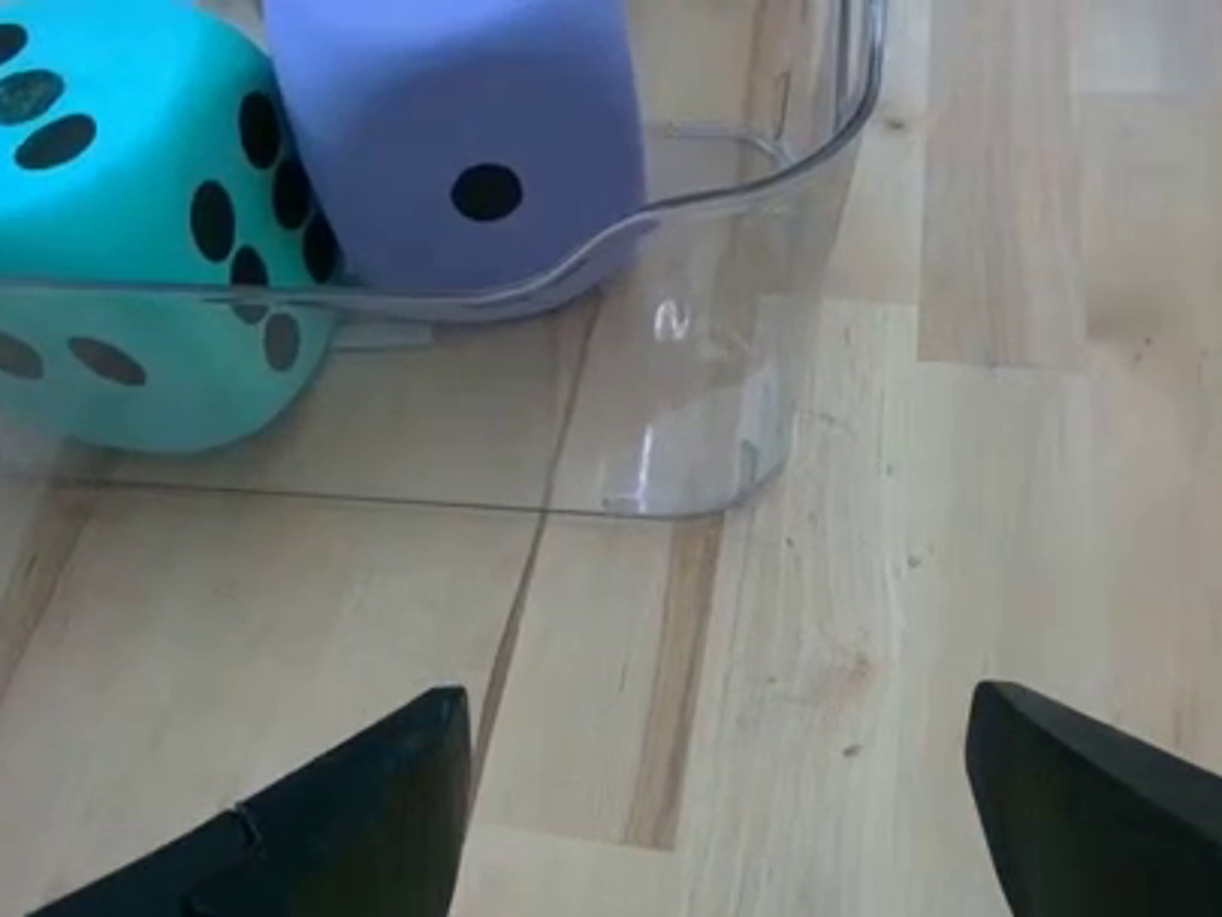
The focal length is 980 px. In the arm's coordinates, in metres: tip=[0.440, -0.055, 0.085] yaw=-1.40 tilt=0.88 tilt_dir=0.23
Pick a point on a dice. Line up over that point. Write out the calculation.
Dice: pixel (70, 224)
Going straight down, the gripper lands at: (727, 898)
Offset right in the picture ≈ -0.125 m
Offset up in the picture ≈ 0.116 m
Picture right, in the arm's axes = (cos(yaw), sin(yaw)) = (cos(-1.40), sin(-1.40)) = (0.170, -0.985)
Picture up, in the arm's axes = (-sin(yaw), cos(yaw)) = (0.985, 0.170)
Move = offset right × picture right + offset up × picture up = -0.125 × (0.170, -0.985) + 0.116 × (0.985, 0.170) = (0.093, 0.143) m
Goal = tip + move = (0.440, -0.055) + (0.093, 0.143) = (0.533, 0.088) m
Distance to move = √(0.093² + 0.143²) = 0.171 m
Lined up before moving (within 0.02 m)? 0.171 ≥ 0.02, so no
